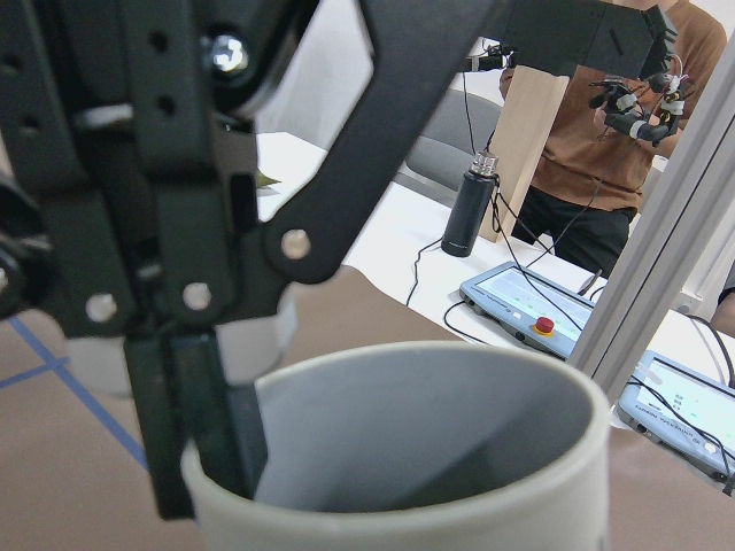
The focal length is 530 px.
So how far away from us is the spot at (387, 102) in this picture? Looks like 4.0 in.
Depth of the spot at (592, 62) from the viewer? Roughly 41.8 in from the viewpoint.
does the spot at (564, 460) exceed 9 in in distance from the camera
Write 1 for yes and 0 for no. 0
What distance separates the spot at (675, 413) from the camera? The spot at (675, 413) sits about 30.7 in away.
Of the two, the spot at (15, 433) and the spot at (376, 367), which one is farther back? The spot at (15, 433), by depth.
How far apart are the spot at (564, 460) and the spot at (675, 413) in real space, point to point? I'd say 32.0 in.
